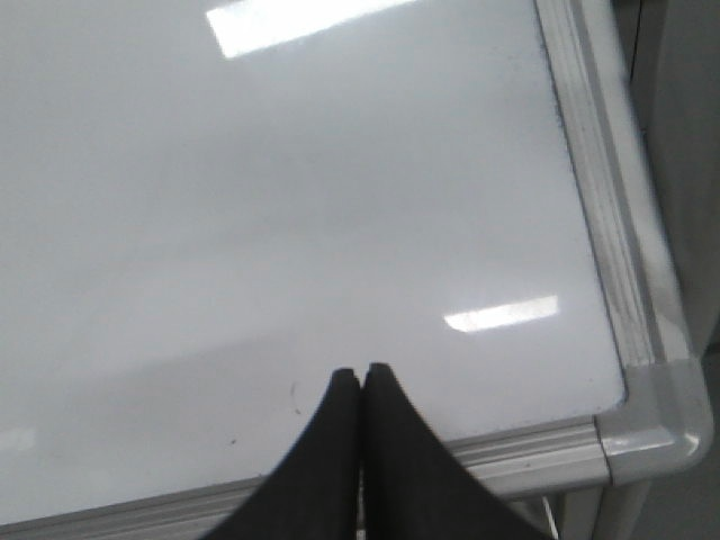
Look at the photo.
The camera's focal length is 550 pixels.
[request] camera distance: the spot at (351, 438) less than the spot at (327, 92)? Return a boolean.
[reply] true
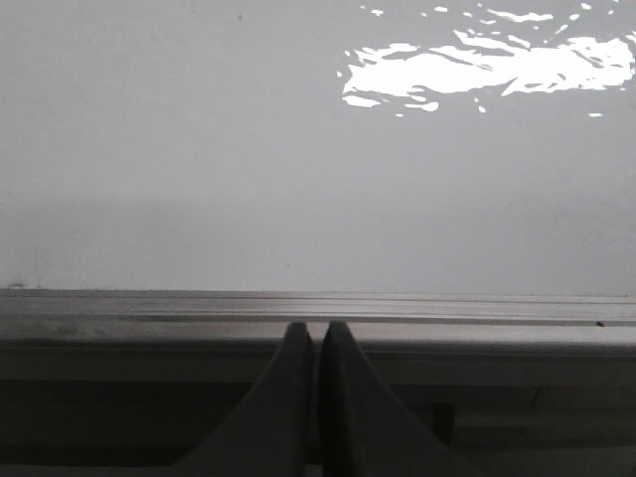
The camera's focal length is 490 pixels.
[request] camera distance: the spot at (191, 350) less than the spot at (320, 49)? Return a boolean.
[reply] true
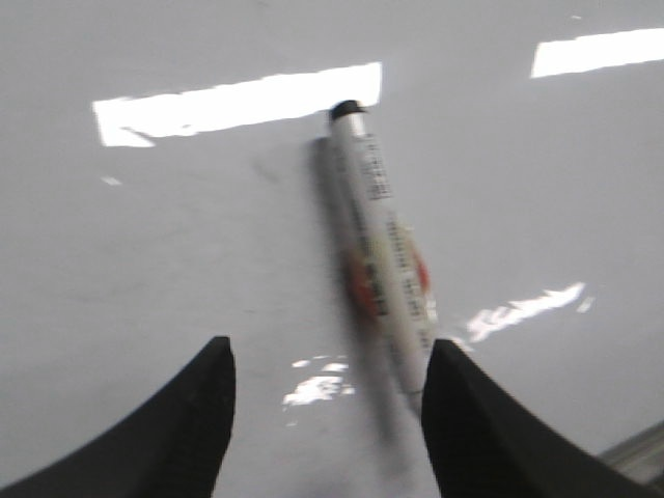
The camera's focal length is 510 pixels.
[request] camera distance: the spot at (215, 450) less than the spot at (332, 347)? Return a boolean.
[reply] true
